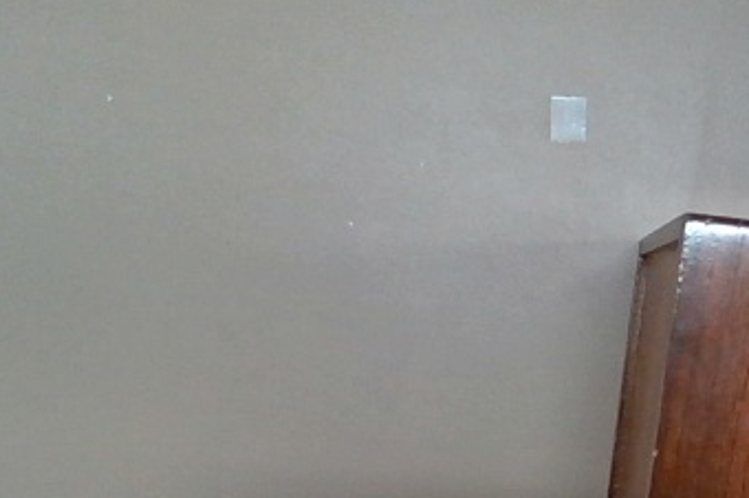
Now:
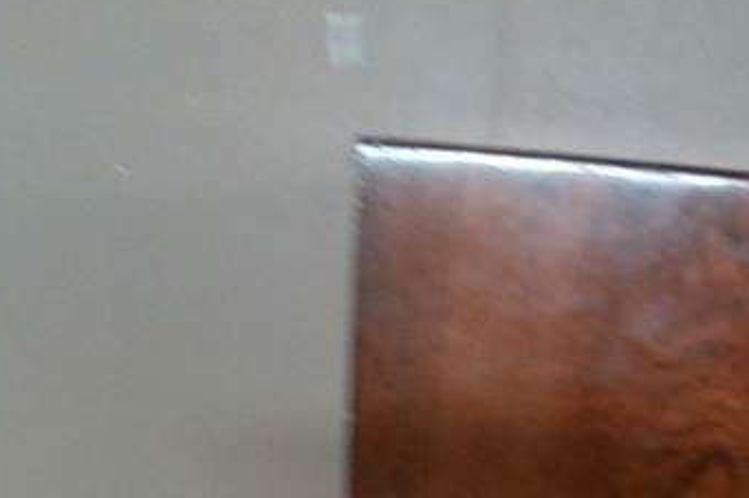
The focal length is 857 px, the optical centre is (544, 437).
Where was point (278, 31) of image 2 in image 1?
[507, 108]
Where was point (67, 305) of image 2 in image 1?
[287, 344]
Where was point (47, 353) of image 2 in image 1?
[264, 388]
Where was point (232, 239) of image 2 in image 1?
[448, 290]
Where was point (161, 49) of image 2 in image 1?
[399, 118]
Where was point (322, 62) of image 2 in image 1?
[544, 136]
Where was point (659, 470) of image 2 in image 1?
out of view
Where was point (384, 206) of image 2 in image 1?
[705, 272]
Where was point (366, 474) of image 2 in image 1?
out of view
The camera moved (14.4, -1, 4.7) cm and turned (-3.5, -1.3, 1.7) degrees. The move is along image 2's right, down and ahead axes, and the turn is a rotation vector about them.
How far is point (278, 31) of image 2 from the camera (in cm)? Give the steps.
Match in image 1: (507, 108)
Lens distortion: small
Without the rotation = (507, 108) rotated by (3.5, 1.3, -1.7) degrees = (515, 48)
Shift in x = 515 - 278 = 237 px
Pixels from centre = 515 - 544 = -29 px
Depth = (focal length × move right - pixels from centre × move ahead) / shift = (857 × 14.4 - (-29) × 4.7) / 237 = (12340.8 - (-136.3)) / 237 = 12477.1 / 237 = 52.6 cm
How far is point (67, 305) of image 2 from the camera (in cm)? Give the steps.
Match in image 1: (287, 344)
Lens distortion: small
Without the rotation = (287, 344) rotated by (3.5, 1.3, -1.7) degrees = (303, 299)
Shift in x = 303 - 67 = 236 px
Pixels from centre = 303 - 544 = -241 px
Depth = (focal length × move right - pixels from centre × move ahead) / shift = (857 × 14.4 - (-241) × 4.7) / 236 = (12340.8 - (-1132.7)) / 236 = 13473.5 / 236 = 57.1 cm
